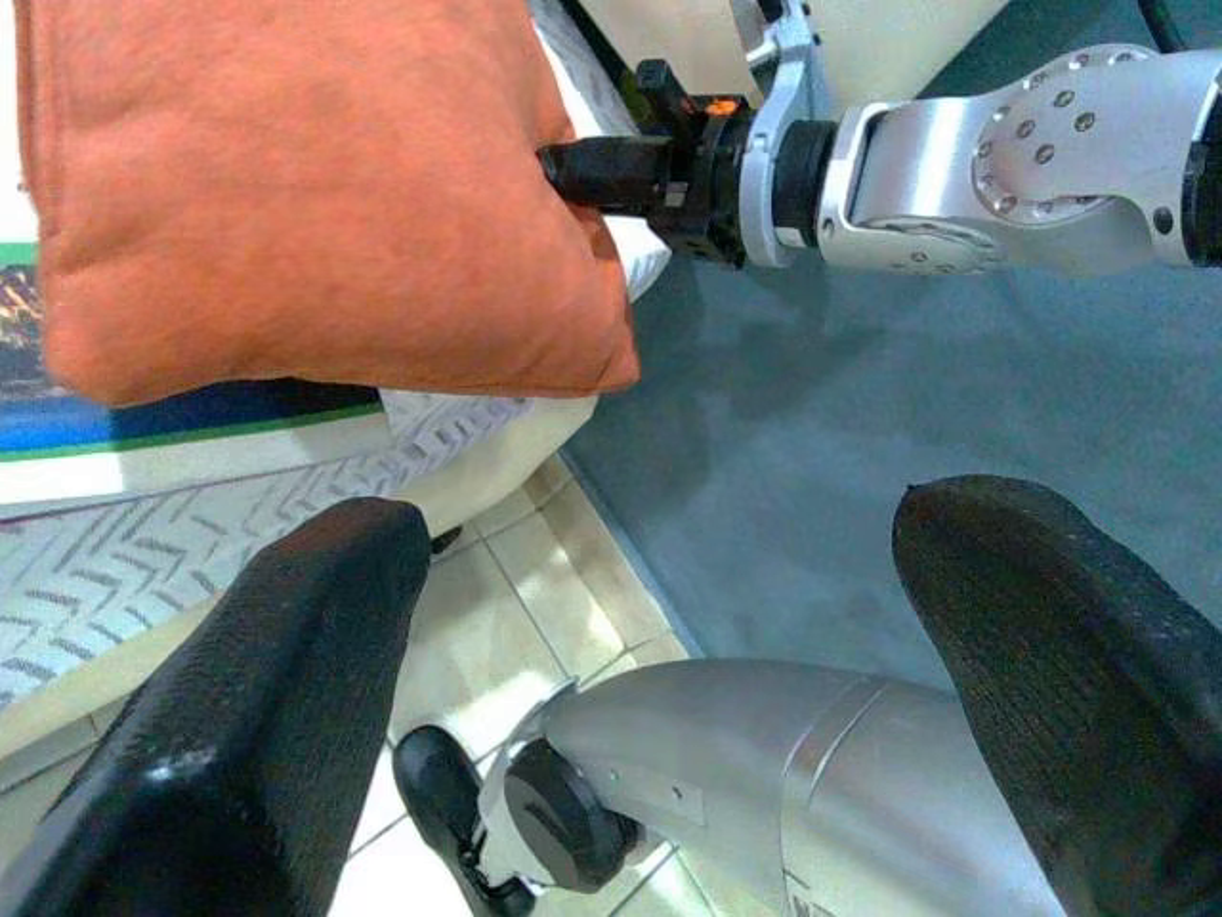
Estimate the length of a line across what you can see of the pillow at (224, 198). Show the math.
True size ≈ 17.0 cm
Edges: (35, 203), (552, 192)
Size in pixels = √((552 - 35)² + (203 - 192)²) = 517 px
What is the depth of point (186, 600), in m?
0.410
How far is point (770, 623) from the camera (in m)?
0.744
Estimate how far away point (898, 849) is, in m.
0.243
